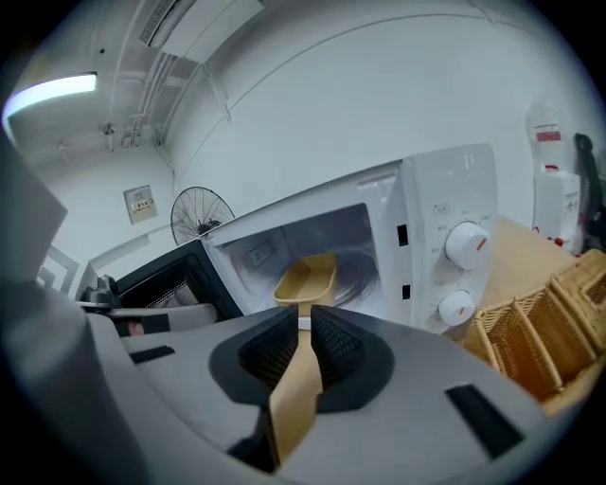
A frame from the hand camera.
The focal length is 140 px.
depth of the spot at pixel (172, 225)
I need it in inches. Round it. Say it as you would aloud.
forty-three inches
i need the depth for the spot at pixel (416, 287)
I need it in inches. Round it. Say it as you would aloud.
six inches
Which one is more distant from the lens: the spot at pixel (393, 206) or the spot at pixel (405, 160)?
the spot at pixel (393, 206)
